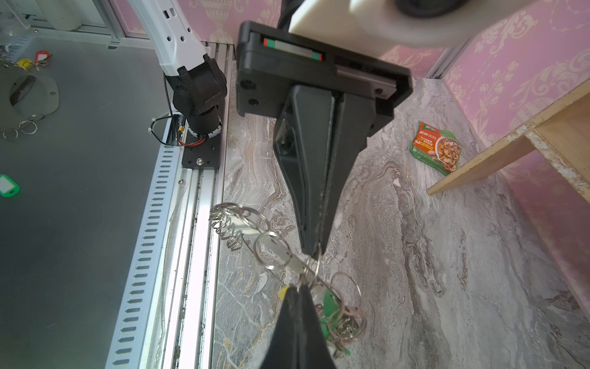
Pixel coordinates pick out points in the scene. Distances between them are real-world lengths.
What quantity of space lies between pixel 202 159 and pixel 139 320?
0.26m

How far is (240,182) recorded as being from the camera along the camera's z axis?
42.1 centimetres

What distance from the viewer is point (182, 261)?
340mm

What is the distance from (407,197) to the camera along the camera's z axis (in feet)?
1.54

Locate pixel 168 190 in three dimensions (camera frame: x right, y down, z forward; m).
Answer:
(-0.241, 0.019, 0.389)

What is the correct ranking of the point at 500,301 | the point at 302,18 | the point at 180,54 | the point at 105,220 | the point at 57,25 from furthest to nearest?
1. the point at 57,25
2. the point at 500,301
3. the point at 105,220
4. the point at 180,54
5. the point at 302,18

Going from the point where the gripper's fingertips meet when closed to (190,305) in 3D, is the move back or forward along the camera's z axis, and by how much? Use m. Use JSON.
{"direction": "forward", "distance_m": 0.222}

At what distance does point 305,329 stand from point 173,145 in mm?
465

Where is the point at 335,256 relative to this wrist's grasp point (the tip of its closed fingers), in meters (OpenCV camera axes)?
(0.073, 0.083, 0.289)

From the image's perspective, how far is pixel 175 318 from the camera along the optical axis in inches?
11.99

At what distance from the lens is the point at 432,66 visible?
29.78 inches

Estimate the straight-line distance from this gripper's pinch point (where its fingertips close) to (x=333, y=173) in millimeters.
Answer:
58

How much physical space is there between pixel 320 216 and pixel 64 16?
843mm

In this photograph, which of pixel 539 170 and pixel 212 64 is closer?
pixel 212 64

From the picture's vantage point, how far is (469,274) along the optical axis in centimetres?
41.0

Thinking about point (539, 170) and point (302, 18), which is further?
point (539, 170)

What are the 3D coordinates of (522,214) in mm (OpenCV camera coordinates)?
(552, 79, 505)

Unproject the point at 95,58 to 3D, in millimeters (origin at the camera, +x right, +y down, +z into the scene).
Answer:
(-498, -279, 510)

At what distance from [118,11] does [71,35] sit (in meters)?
0.13

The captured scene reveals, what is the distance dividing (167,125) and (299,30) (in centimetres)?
45.6

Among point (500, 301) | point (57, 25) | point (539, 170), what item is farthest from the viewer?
point (57, 25)

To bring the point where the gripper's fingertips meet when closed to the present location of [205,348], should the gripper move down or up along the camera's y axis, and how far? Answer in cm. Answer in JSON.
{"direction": "down", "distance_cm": 17.6}

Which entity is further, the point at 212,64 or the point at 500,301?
the point at 500,301

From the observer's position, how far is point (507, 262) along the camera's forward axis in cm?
43.6

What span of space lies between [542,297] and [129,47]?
1.09 metres

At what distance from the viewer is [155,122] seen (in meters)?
0.45

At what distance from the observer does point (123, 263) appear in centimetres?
32.4
